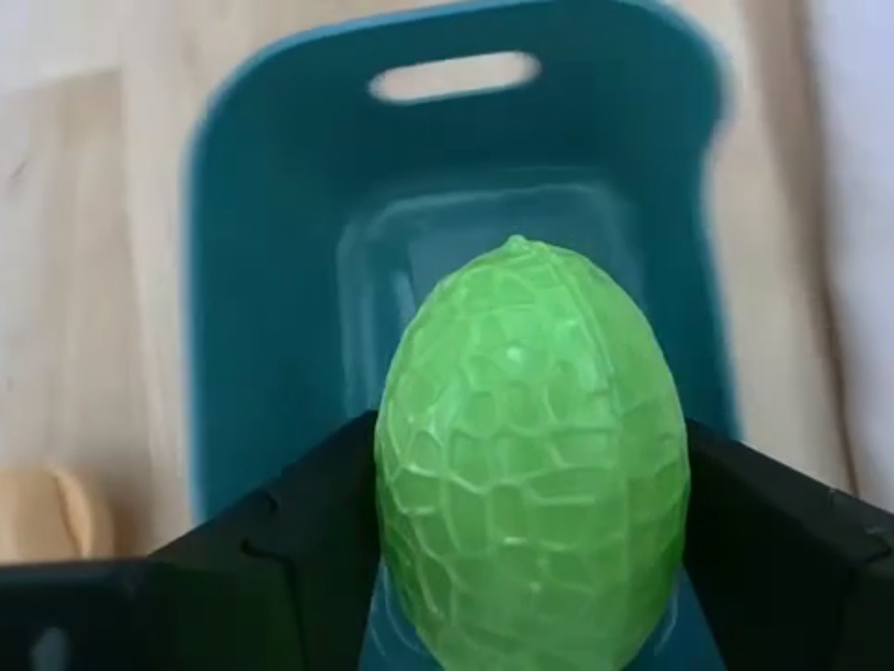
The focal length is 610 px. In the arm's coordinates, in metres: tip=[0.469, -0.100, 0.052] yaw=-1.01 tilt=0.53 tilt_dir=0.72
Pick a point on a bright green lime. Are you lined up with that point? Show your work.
Bright green lime: pixel (529, 457)
Spot straight below the gripper: (535, 446)
Offset right in the image ~ -0.001 m
Offset up in the image ~ -0.002 m
Image right, in the arm's axes = (cos(yaw), sin(yaw)) = (cos(-1.01), sin(-1.01)) = (0.532, -0.847)
Image up, in the arm's axes = (-sin(yaw), cos(yaw)) = (0.847, 0.532)
Move = offset right * image right + offset up * image up = -0.001 * (0.532, -0.847) + (-0.002) * (0.847, 0.532) = (-0.002, 0.000) m
Target = tip + move = (0.469, -0.100) + (-0.002, 0.000) = (0.467, -0.100) m
Length of the move = sqrt((-0.002)**2 + 0.000**2) = 0.002 m
Lined up (within 0.02 m)? 0.002 < 0.02, so yes
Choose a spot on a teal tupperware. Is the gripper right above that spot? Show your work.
Teal tupperware: pixel (261, 243)
Spot straight below the gripper: (535, 446)
Offset right in the image ~ -0.059 m
Offset up in the image ~ 0.044 m
Image right, in the arm's axes = (cos(yaw), sin(yaw)) = (cos(-1.01), sin(-1.01)) = (0.532, -0.847)
Image up, in the arm's axes = (-sin(yaw), cos(yaw)) = (0.847, 0.532)
Move = offset right * image right + offset up * image up = -0.059 * (0.532, -0.847) + 0.044 * (0.847, 0.532) = (0.006, 0.073) m
Target = tip + move = (0.469, -0.100) + (0.006, 0.073) = (0.475, -0.027) m
Length of the move = sqrt(0.006**2 + 0.073**2) = 0.073 m
Lined up (within 0.02 m)? 0.073 >= 0.02, so no
